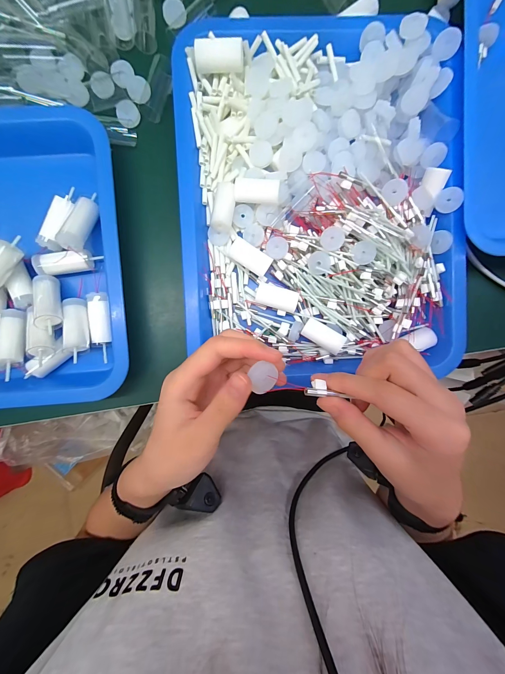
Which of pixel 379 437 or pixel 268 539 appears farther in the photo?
pixel 268 539

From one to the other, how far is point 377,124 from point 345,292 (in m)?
0.156

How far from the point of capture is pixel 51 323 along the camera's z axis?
0.231 metres

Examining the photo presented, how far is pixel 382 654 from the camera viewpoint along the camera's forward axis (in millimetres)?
157

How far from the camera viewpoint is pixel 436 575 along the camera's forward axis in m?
0.213

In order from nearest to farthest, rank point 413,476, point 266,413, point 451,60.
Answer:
1. point 413,476
2. point 451,60
3. point 266,413

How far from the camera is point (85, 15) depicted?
0.242 meters

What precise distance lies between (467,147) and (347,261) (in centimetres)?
14.0

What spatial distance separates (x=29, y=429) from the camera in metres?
0.720

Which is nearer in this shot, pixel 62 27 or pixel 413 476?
pixel 413 476

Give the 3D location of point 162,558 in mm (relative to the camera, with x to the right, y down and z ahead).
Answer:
(-75, 186, 219)

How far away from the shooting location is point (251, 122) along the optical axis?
0.770 feet

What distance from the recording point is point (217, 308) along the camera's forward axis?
0.257m

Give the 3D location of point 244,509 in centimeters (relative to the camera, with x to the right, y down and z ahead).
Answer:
(-0.8, 17.5, 26.7)

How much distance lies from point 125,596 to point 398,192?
0.399m

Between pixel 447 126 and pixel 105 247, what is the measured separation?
328 millimetres

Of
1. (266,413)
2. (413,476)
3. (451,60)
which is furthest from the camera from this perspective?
(266,413)

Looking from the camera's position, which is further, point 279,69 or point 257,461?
point 257,461

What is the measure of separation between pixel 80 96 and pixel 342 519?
0.481 metres

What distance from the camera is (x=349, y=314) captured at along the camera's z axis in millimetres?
258

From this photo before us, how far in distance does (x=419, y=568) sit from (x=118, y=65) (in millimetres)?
528

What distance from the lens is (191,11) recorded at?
0.254 m

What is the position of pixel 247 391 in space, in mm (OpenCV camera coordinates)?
(-3, 32, 154)
